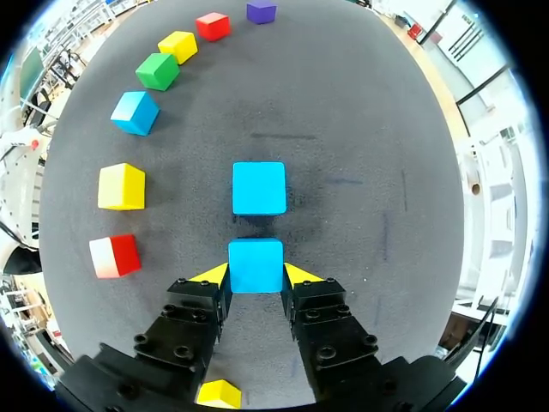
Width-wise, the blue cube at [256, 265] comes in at 2.8 cm.
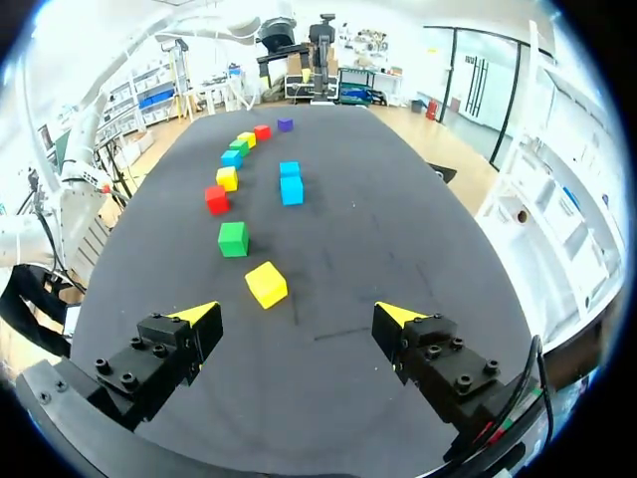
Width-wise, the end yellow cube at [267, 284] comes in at 3.3 cm.
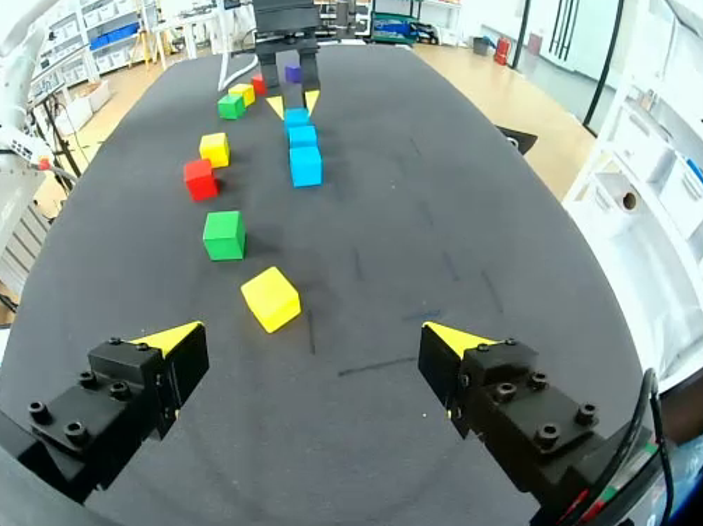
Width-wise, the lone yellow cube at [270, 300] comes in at 3.3 cm.
